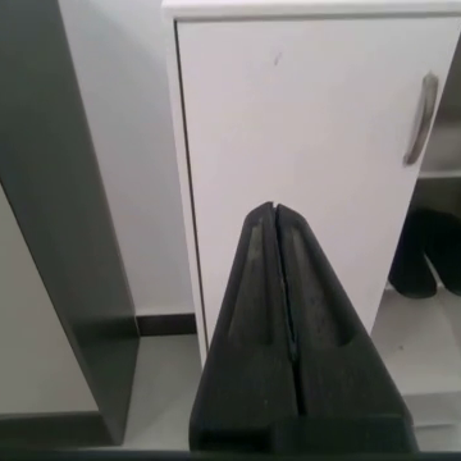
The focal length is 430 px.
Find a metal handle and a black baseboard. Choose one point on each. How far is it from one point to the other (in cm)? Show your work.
Metal handle: pixel (430, 78), depth ≈ 36.6 cm
Black baseboard: pixel (178, 324), depth ≈ 97.8 cm
Difference in the image plane ≈ 45.7 cm
Depth difference = 97.8 - 36.6 = 61.2 cm
Total distance = √(difference in the image plane² + depth difference²) = √(45.7² + 61.2²) = 76.4 cm
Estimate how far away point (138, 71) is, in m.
0.618
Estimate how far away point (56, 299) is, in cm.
52.3
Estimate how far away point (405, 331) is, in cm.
82.2
